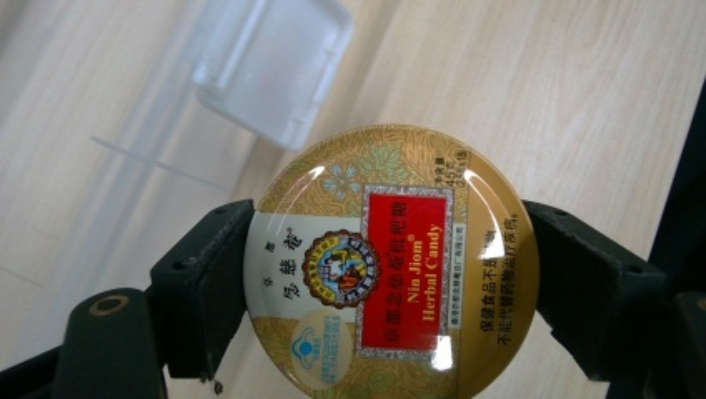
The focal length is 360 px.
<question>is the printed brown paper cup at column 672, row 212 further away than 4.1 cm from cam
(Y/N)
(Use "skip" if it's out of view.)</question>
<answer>skip</answer>
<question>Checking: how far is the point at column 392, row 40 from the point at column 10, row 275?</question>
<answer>Around 26.4 cm</answer>
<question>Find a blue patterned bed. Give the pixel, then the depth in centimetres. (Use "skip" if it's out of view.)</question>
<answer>skip</answer>
